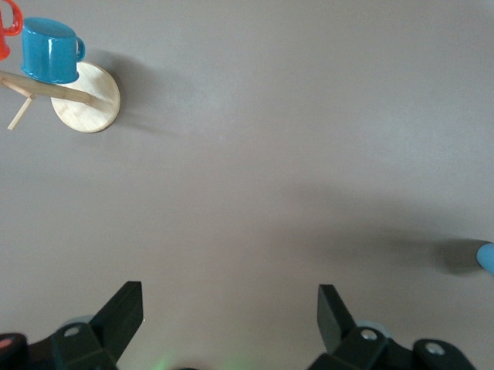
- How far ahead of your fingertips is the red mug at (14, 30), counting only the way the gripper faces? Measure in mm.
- Close to 216 millimetres.
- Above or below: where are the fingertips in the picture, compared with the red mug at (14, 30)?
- The fingertips appear below the red mug at (14, 30) in the picture.
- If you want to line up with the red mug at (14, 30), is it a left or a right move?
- Left.
